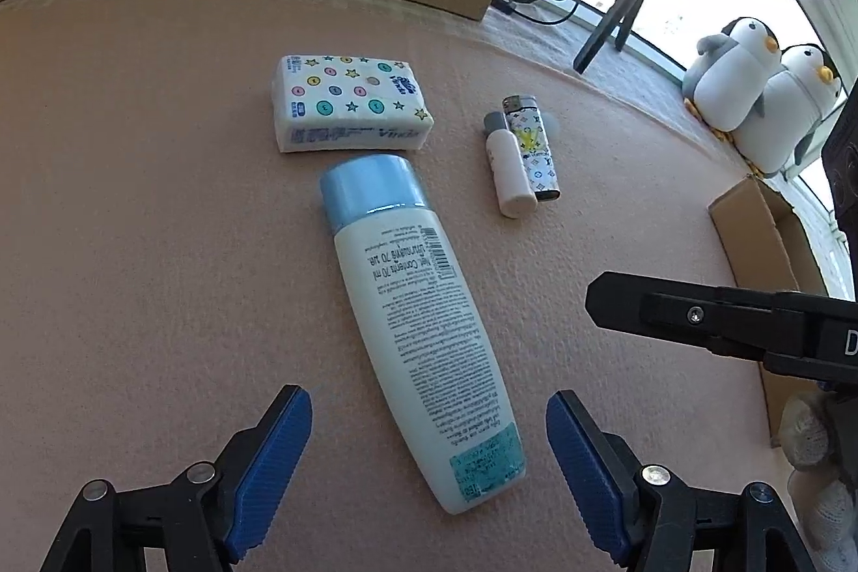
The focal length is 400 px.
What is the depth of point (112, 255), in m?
0.129
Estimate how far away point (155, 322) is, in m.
0.127
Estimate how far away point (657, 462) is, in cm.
18.5
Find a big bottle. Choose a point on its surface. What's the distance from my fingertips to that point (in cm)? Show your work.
Where the fingertips would meet: at (429, 389), depth: about 13.1 cm
Big bottle: at (420, 322), depth: about 14.0 cm
Ahead = object depth - fingertip depth = 14.0 - 13.1 = 0.9 cm
Right of the fingertips: about -0.3 cm
Down from the fingertips: about -2.2 cm
Straight-line distance = sqrt(ahead^2 + right^2 + down^2) = sqrt(0.9^2 + (-0.3)^2 + (-2.2)^2) = 2.4 cm
